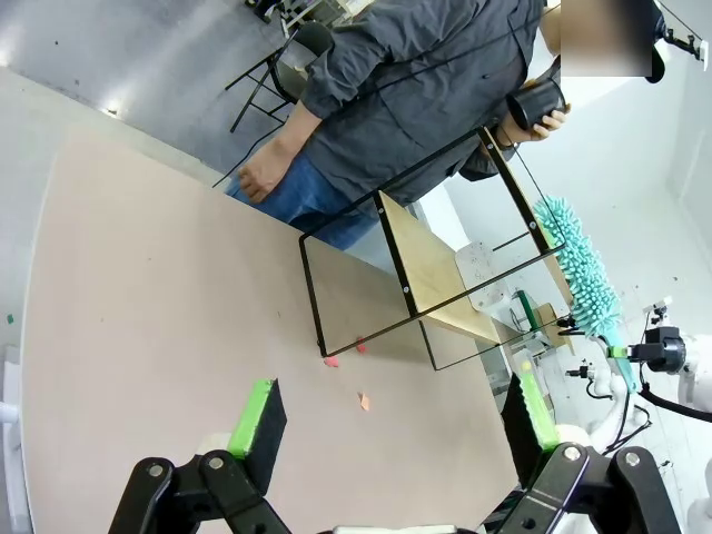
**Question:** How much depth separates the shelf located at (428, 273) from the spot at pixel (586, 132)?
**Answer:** 1.56 metres.

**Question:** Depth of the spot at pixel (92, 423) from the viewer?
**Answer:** 0.26 metres.

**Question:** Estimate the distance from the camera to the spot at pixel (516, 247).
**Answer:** 3.04 metres.

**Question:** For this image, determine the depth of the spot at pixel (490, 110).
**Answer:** 0.69 metres.

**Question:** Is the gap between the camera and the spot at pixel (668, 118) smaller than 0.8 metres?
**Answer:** No.

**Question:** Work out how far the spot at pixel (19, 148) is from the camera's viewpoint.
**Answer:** 0.86 metres.

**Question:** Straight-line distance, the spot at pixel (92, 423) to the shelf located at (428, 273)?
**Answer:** 0.48 metres.

